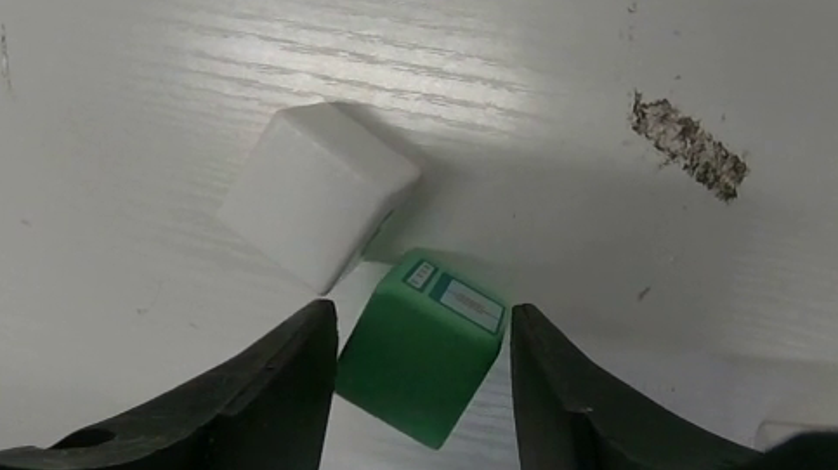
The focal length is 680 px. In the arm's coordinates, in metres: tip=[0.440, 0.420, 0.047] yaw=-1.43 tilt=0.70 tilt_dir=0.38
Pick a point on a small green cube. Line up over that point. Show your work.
Small green cube: at (422, 349)
Going straight down, the gripper lands at: (420, 319)
Error right in the picture ≈ 0.001 m
Error up in the picture ≈ -0.004 m
Picture right, in the arm's axes = (cos(yaw), sin(yaw)) = (cos(-1.43), sin(-1.43)) = (0.140, -0.990)
Picture up, in the arm's axes = (-sin(yaw), cos(yaw)) = (0.990, 0.140)
Move = error right · picture right + error up · picture up = 0.001 · (0.140, -0.990) + (-0.004) · (0.990, 0.140) = (-0.004, -0.002) m
Target = tip + move = (0.440, 0.420) + (-0.004, -0.002) = (0.436, 0.418) m
Length of the move = √((-0.004)² + (-0.002)²) = 0.004 m
Lined up already (within 0.02 m)? 0.004 < 0.02, so yes
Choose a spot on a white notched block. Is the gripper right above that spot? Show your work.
White notched block: at (318, 186)
Going straight down, the gripper lands at: (420, 319)
Error right in the picture ≈ -0.020 m
Error up in the picture ≈ 0.030 m
Picture right, in the arm's axes = (cos(yaw), sin(yaw)) = (cos(-1.43), sin(-1.43)) = (0.140, -0.990)
Picture up, in the arm's axes = (-sin(yaw), cos(yaw)) = (0.990, 0.140)
Move = error right · picture right + error up · picture up = -0.020 · (0.140, -0.990) + 0.030 · (0.990, 0.140) = (0.027, 0.024) m
Target = tip + move = (0.440, 0.420) + (0.027, 0.024) = (0.467, 0.444) m
Length of the move = √(0.027² + 0.024²) = 0.036 m
Lined up (within 0.02 m)? 0.036 ≥ 0.02, so no
